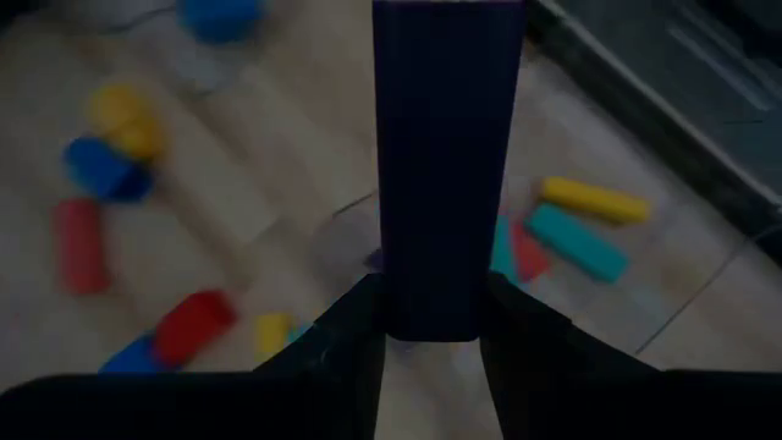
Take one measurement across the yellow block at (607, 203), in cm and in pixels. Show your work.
Physical size ≈ 7.8 cm
Opposite edges: (542, 184), (648, 216)
Size in the image = √((648 − 542)² + (216 − 184)²) = 111 px
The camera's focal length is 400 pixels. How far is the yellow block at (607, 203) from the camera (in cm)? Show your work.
Depth = focal length × physical size / size in the image = 400 × 7.8 / 111 = 28.1 cm
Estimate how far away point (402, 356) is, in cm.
30.1
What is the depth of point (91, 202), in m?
0.321
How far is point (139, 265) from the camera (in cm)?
32.0
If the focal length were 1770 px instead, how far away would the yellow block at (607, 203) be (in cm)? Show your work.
Depth = focal length × physical size / size in the image = 1770 × 7.8 / 111 = 124.4 cm
